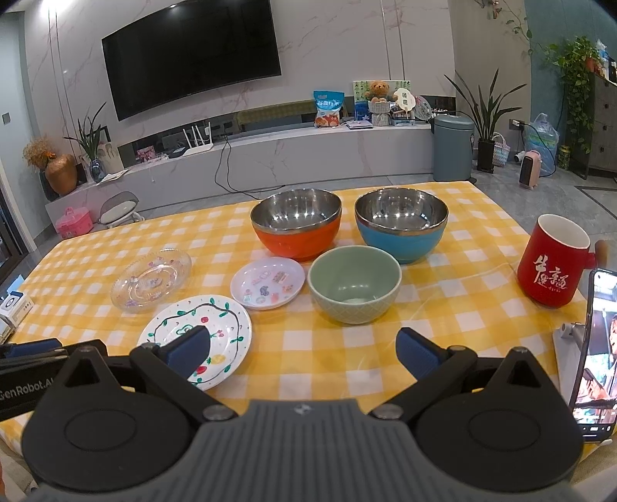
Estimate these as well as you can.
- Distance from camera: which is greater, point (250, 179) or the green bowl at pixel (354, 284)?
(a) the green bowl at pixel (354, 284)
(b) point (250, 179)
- (b) point (250, 179)
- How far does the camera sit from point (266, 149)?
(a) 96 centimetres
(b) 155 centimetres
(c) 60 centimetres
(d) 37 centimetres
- (b) 155 centimetres
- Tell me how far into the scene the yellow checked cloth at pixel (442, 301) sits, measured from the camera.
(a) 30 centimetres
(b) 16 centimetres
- (a) 30 centimetres
